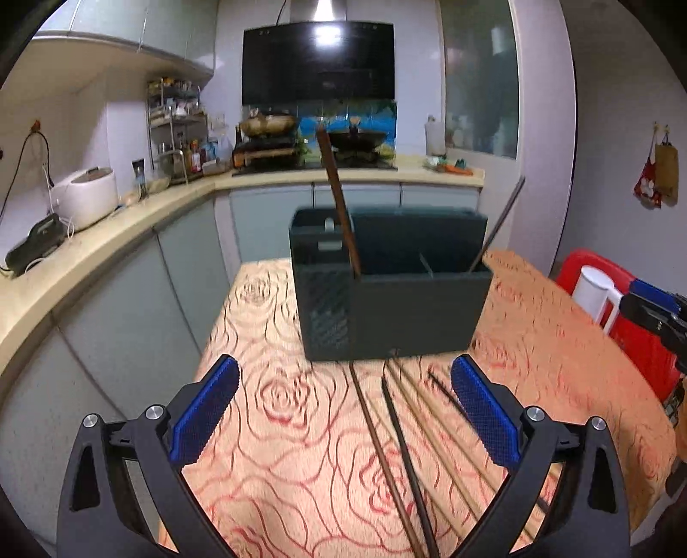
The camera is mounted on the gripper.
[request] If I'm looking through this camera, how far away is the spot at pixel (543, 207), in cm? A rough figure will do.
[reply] 79
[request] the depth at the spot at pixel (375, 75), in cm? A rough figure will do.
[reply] 111
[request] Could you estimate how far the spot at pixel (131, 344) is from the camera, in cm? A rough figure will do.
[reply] 50
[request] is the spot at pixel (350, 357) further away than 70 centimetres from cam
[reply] no
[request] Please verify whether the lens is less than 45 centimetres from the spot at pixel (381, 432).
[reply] yes
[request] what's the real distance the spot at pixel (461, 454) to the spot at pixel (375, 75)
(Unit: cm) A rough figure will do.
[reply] 160
